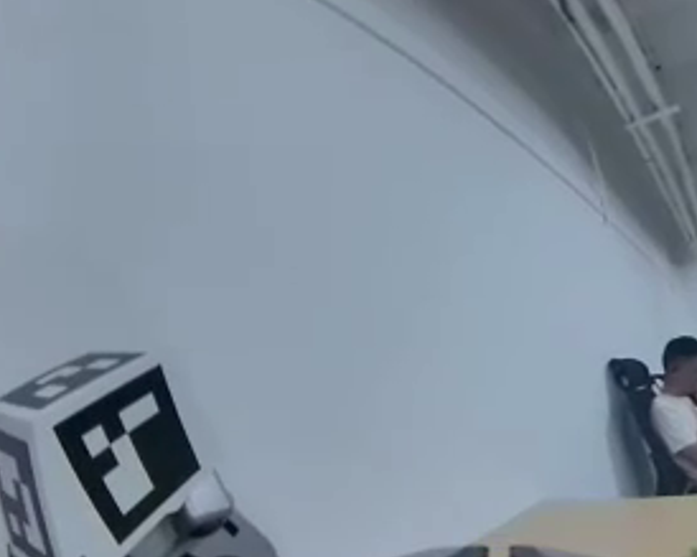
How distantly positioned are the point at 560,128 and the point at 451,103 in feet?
3.885

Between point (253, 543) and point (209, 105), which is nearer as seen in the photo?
point (253, 543)

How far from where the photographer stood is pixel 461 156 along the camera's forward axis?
1.239 metres

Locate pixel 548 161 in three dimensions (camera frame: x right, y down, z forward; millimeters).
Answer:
(928, -614, 1711)

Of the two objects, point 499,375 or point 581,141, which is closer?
point 499,375

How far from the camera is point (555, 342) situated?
4.036 ft

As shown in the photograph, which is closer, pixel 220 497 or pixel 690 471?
pixel 220 497

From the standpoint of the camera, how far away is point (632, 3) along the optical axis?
79.57 inches

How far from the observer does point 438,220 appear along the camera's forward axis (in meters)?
1.056

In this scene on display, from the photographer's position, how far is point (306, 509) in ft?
1.933

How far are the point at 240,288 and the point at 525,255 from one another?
1005 millimetres

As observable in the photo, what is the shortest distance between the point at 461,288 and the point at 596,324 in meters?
0.982

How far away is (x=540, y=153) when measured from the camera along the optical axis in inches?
65.91

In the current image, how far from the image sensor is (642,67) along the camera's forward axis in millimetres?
1678

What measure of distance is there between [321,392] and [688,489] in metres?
1.530

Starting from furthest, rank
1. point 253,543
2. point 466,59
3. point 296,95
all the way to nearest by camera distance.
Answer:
point 466,59 > point 296,95 > point 253,543

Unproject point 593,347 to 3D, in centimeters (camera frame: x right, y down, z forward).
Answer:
(105.4, 27.9, 142.3)

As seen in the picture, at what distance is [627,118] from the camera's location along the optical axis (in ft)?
6.741

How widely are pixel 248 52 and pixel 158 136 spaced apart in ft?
1.034

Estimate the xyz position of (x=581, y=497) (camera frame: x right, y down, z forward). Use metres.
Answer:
(0.763, 0.756, 1.013)

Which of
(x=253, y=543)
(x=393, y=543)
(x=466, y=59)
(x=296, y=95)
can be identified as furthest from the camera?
(x=466, y=59)

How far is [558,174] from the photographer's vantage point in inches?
69.49

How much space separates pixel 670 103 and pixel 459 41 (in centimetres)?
275.6
